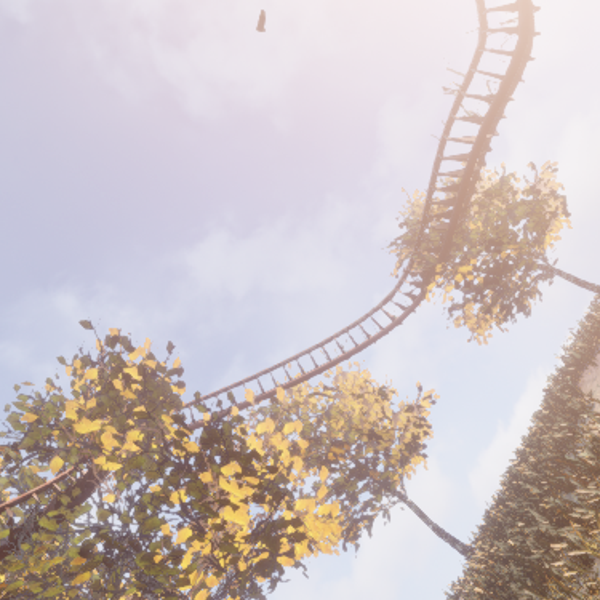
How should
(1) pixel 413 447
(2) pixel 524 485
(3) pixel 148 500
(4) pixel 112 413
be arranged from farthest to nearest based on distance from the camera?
(1) pixel 413 447 > (2) pixel 524 485 > (4) pixel 112 413 > (3) pixel 148 500

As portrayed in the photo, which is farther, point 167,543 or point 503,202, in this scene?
point 503,202

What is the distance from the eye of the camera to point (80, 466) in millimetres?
18732

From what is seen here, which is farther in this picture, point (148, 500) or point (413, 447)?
point (413, 447)

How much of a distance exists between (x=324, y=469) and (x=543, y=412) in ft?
46.2

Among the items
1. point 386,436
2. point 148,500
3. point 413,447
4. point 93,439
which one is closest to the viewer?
point 148,500

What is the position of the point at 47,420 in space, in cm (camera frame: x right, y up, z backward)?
(-1050, -490, -2007)

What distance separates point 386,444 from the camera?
28393mm

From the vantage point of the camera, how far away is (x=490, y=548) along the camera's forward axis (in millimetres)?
25420

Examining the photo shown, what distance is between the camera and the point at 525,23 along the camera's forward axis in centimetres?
1928

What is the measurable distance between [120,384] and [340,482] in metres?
13.1

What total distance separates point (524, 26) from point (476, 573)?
23870 mm

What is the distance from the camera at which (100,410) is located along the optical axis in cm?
2084

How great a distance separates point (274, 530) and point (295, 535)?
2.87ft

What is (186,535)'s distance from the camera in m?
16.7

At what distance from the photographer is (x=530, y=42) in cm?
2062

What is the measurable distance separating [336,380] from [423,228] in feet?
35.5

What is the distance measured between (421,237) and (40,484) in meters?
20.7

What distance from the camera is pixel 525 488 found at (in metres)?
24.7

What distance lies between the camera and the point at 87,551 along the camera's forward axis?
14.8 m

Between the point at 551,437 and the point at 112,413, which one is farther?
the point at 551,437

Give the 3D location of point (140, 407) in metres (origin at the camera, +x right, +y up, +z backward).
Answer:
(-7.25, -4.71, -22.15)

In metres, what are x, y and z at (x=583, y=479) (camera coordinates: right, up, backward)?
(8.88, -5.71, -18.10)
